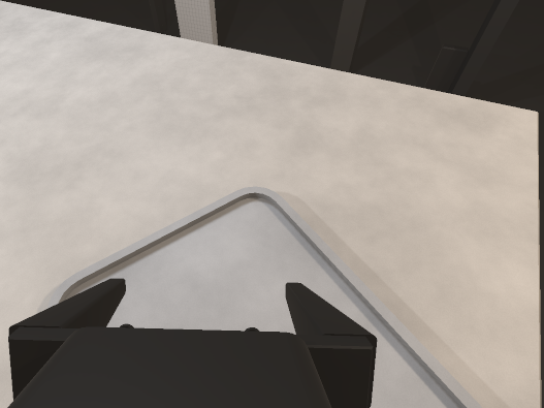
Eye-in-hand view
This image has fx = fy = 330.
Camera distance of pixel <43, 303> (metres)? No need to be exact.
0.25
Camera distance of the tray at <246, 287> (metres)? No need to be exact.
0.27
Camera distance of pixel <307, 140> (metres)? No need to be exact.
0.38
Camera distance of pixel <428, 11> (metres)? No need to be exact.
2.03
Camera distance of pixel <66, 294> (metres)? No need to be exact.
0.25
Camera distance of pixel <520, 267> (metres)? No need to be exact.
0.30
